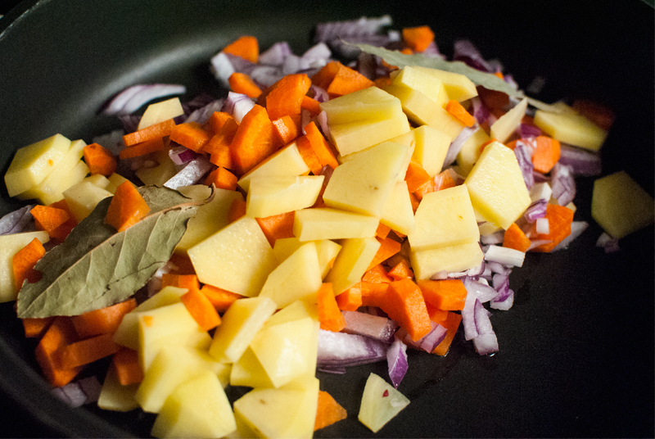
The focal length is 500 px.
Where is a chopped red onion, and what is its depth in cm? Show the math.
Pixel: (140, 97)
Edges: (102, 110), (182, 85)
Apparent span = sqrt((182 - 102)**2 + (110 - 85)**2) = 84 px
Actual span ~ 3.2 cm
Distance from the camera = focal length * actual span / apparent span = 500 * 3.2 / 84 = 19.0 cm
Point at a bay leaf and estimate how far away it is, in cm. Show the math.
Pixel: (106, 258)
Edges: (18, 315), (213, 192)
Apparent span = sqrt((213 - 18)**2 + (315 - 192)**2) = 231 px
Actual span ~ 6.2 cm
Distance from the camera = focal length * actual span / apparent span = 500 * 6.2 / 231 = 13.4 cm
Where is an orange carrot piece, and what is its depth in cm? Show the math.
Pixel: (253, 140)
Edges: (240, 174), (264, 108)
Apparent span = sqrt((264 - 240)**2 + (174 - 108)**2) = 70 px
Actual span ~ 2.1 cm
Distance from the camera = focal length * actual span / apparent span = 500 * 2.1 / 70 = 15.0 cm
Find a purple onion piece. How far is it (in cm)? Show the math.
Pixel: (397, 362)
Edges: (396, 387), (397, 339)
Apparent span = sqrt((397 - 396)**2 + (387 - 339)**2) = 48 px
Actual span ~ 1.4 cm
Distance from the camera = focal length * actual span / apparent span = 500 * 1.4 / 48 = 14.6 cm
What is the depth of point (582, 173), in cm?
19.5
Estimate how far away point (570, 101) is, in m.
0.211
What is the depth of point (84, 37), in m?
0.186
